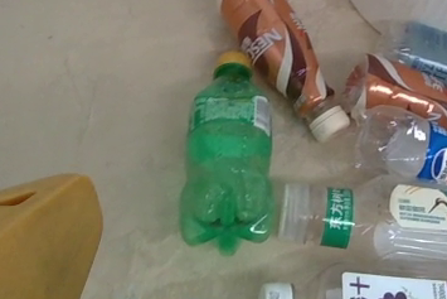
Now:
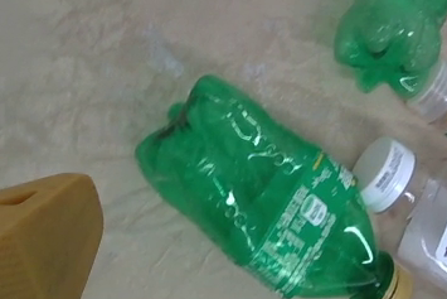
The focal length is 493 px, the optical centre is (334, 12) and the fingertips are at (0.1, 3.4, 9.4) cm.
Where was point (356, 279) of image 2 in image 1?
out of view
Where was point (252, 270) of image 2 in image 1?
out of view
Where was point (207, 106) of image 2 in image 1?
out of view
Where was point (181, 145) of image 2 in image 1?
out of view
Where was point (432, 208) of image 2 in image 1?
out of view
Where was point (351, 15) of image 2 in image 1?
[184, 199]
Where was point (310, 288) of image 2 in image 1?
out of view
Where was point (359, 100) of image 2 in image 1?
[234, 261]
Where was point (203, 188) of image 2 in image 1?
out of view
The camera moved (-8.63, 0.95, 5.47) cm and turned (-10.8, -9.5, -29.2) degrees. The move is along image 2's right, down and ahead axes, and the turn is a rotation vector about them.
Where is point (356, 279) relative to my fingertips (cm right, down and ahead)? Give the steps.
Match in image 1: out of view, so can't triangulate
Depth ≈ 25.1 cm
Right of the camera = (x − centre x) × depth ÷ focal length = (356 − 334) × 25.1 ÷ 493 = 1.1 cm
Down from the camera = (y − centre y) × depth ÷ focal length = (279 − 12) × 25.1 ÷ 493 = 13.6 cm
From the fingertips = (right, down, depth) − fingertips = (1.1, 13.6, 25.1) − (0.1, 3.4, 9.4) = (1.0, 10.2, 15.7) cm
Between the fingers? no
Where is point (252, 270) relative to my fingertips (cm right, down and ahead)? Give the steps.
Match in image 1: out of view, so can't triangulate
Depth ≈ 22.6 cm
Right of the camera ≈ -3.8 cm
Down from the camera ≈ 12.0 cm
From the fingertips = (right, down, depth) − fingertips = (-3.8, 12.0, 22.6) − (0.1, 3.4, 9.4) = (-3.9, 8.6, 13.2) cm
Between the fingers? no
